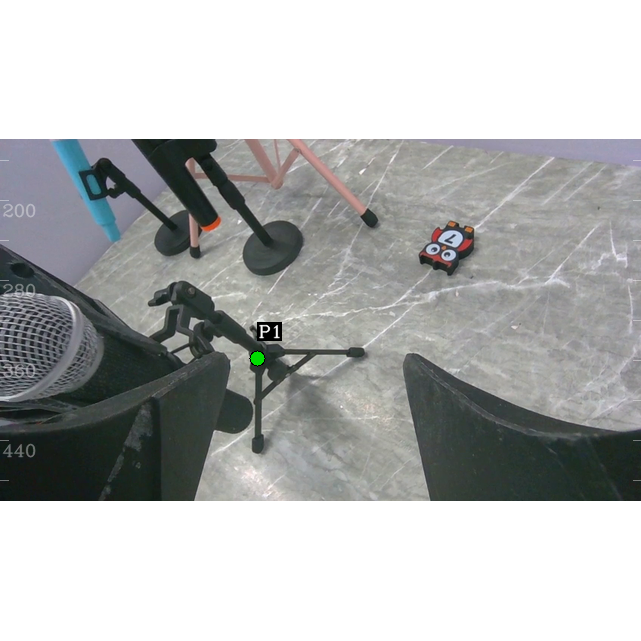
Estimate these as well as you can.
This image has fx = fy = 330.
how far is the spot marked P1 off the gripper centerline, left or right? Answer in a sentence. The lateral shift required before the jaws line up with the spot marked P1 is 7.2 cm left.
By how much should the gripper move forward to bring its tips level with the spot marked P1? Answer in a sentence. The forward offset of the spot marked P1 from the gripper's fingertips along the gripper's pointing direction is 12.0 cm.
